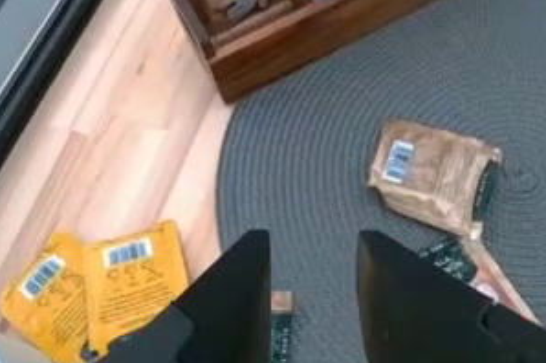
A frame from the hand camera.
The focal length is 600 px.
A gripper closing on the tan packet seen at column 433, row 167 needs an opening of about 7.3 centimetres.
